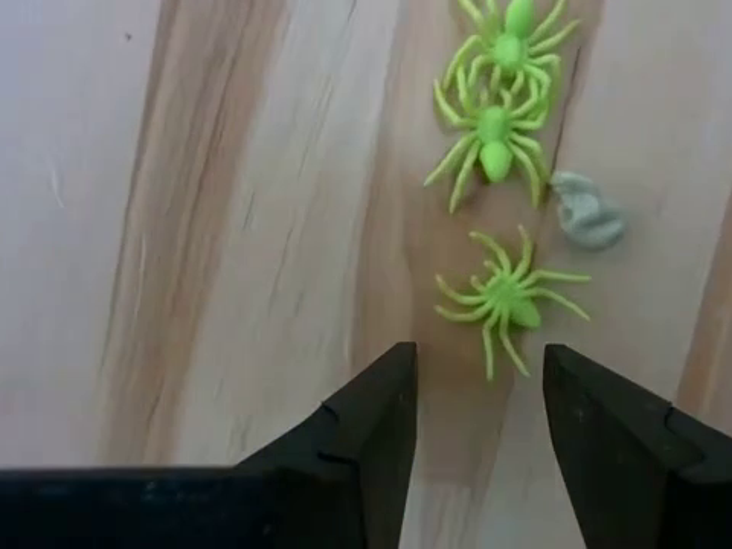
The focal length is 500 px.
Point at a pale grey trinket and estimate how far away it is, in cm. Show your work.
Location: (590, 214)
Edge pixels: (552, 180), (612, 245)
Size in pixels = √((612 - 552)² + (245 - 180)²) = 88 px
True size ≈ 2.1 cm
Depth = focal length × true size / size in pixels = 500 × 2.1 / 88 = 11.9 cm
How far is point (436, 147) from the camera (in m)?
0.104
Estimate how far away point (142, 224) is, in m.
0.096
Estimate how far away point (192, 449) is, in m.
0.104
